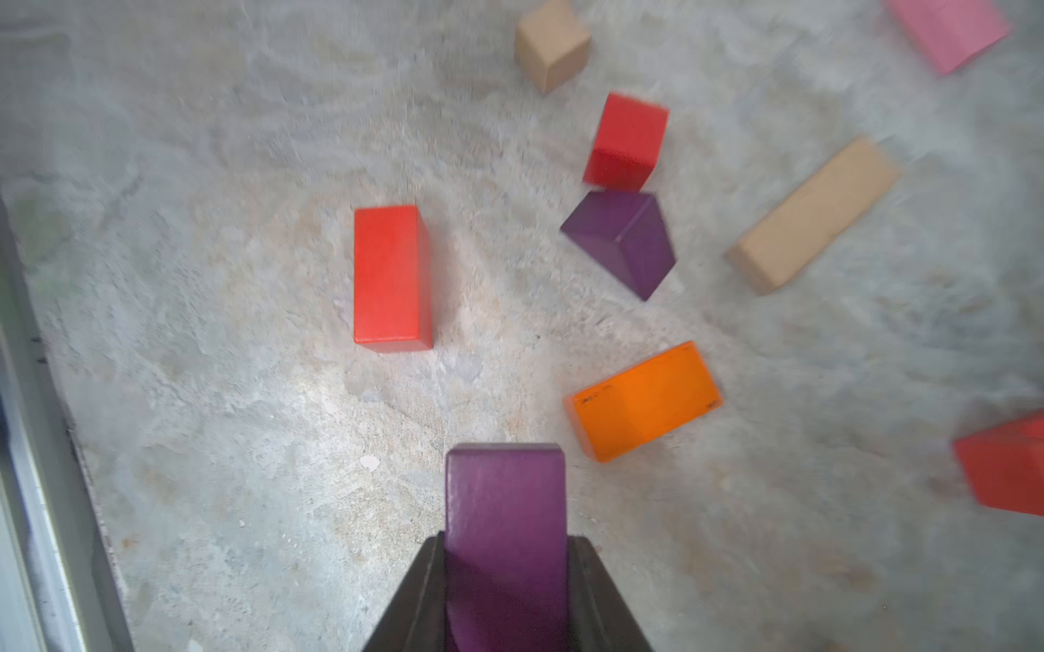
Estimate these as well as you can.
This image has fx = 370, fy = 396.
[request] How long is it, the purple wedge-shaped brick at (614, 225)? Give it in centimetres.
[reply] 5.6
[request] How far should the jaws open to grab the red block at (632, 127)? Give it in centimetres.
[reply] 3.1
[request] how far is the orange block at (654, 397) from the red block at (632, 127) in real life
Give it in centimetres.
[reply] 11.8
